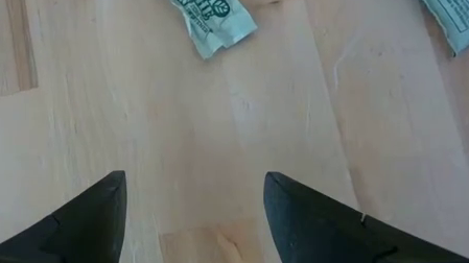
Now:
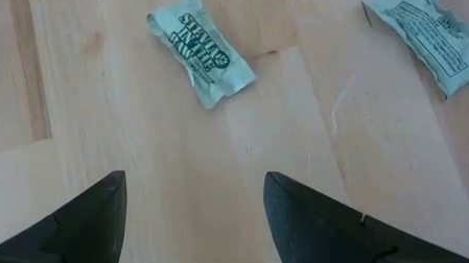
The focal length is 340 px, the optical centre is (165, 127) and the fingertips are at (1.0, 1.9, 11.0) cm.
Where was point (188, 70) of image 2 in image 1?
[185, 17]
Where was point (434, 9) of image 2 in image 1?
out of view
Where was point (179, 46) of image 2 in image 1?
out of view
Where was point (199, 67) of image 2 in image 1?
[197, 15]
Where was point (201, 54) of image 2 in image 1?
[199, 1]
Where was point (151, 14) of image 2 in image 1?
out of view
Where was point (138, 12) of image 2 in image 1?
out of view
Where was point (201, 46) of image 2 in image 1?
out of view
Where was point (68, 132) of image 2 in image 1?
[55, 81]
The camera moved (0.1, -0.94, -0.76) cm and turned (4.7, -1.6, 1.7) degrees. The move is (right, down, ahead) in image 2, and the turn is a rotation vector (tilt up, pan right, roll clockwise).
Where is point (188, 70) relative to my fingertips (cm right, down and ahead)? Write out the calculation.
In image 1: (185, 17)
Lens distortion: small
Corrected for the turn = (185, 17) rotated by (-4.7, 1.6, -1.7) degrees = (191, 46)
Parallax in y = 46 - 70 = -24 px
Pixels from centre = 46 - 127 = -81 px
Depth = (focal length × move down - pixels from centre × move ahead) / parallax = (340 × (-0.94) - (-81) × (-0.76)) / (-24) = (-319.6 - 61.56) / (-24) = -381.16 / (-24) = 15.9 cm
Right of the camera = (x - centre x) × depth / focal length = (188 - 165) × 15.9 / 340 = 1.1 cm
Down from the camera = (y - centre y) × depth / focal length = (70 - 127) × 15.9 / 340 = -2.7 cm
Offset = (right, down, depth) - fingertips = (1.1, -2.7, 15.9) - (1.0, 1.9, 11.0) = (0.1, -4.6, 4.9) cm
If I closed now, would that point be between the fingertips? no
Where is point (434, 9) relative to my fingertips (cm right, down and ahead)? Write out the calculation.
In image 1: out of view, so can't triangulate
Depth by eye ≈ 14.5 cm
Right of the camera = (x - centre x) × depth / focal length = (434 - 165) × 14.5 / 340 = 11.5 cm
Down from the camera = (y - centre y) × depth / focal length = (9 - 127) × 14.5 / 340 = -5.0 cm
Offset = (right, down, depth) - fingertips = (11.5, -5.0, 14.5) - (1.0, 1.9, 11.0) = (10.5, -6.9, 3.5) cm
If I closed now, would that point be between the fingertips? no
